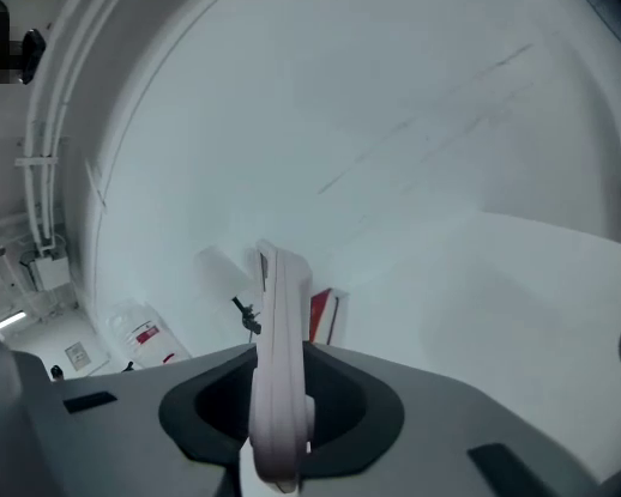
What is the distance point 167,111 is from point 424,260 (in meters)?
1.160

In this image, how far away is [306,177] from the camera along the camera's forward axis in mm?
511

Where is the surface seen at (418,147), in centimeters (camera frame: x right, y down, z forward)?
(29.1, -26.5, 41.6)

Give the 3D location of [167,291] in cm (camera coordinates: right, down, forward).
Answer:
(-80.6, 24.4, 82.5)

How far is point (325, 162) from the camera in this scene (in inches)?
19.15

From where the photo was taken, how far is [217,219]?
621 millimetres

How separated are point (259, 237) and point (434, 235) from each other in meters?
0.534

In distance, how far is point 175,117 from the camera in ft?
1.843

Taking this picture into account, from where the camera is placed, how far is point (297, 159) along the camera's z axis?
503mm

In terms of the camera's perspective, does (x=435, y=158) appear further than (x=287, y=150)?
No

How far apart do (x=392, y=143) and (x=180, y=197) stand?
2.631 ft

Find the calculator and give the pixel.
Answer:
(279,358)

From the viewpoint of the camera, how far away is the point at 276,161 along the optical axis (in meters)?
0.519

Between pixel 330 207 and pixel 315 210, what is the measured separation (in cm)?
4.3

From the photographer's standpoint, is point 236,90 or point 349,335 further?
point 236,90

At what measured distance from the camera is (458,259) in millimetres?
357

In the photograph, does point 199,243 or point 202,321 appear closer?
point 199,243

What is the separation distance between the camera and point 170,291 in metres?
0.812
